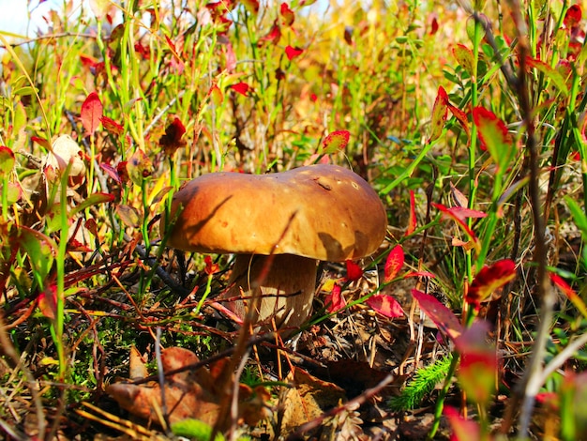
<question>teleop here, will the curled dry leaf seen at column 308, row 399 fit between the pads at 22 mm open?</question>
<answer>no</answer>
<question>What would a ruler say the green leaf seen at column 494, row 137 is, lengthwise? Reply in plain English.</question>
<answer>The maximum extent of the green leaf seen at column 494, row 137 is roughly 25 mm.</answer>
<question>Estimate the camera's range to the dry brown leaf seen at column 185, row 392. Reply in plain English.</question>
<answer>In this image, the depth of the dry brown leaf seen at column 185, row 392 is roughly 324 mm.</answer>
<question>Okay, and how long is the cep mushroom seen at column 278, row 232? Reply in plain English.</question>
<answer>Physically, the cep mushroom seen at column 278, row 232 is about 110 mm in length.</answer>
